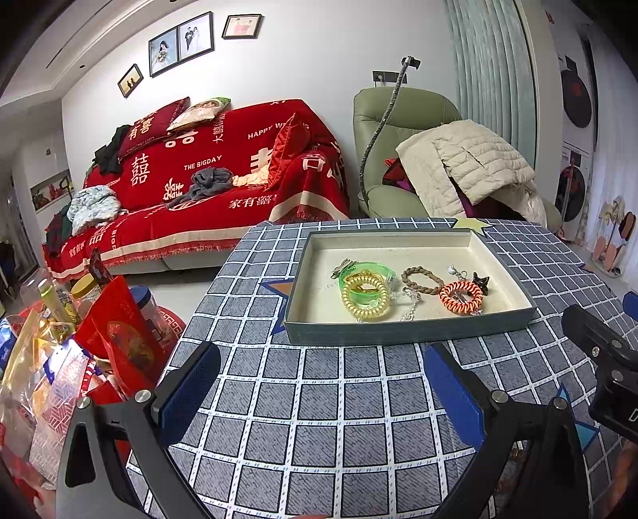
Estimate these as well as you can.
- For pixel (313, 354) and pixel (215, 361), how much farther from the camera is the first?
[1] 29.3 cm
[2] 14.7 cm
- [2] 14.7 cm
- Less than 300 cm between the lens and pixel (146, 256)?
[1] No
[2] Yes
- [2] Yes
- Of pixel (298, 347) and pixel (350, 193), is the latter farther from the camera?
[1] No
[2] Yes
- [2] Yes
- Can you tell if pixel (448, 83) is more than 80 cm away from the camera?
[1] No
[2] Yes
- [2] Yes
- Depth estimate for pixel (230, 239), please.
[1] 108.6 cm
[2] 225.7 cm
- [1] 108.6 cm
